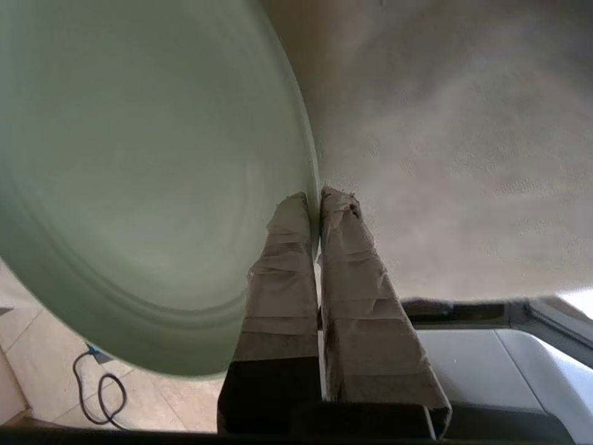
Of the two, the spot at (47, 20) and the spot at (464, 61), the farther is the spot at (47, 20).
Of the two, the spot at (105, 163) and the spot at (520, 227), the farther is the spot at (105, 163).
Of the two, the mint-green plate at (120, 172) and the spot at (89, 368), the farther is the spot at (89, 368).
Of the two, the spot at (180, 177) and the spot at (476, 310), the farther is the spot at (476, 310).
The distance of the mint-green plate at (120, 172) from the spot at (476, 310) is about 0.366 metres.
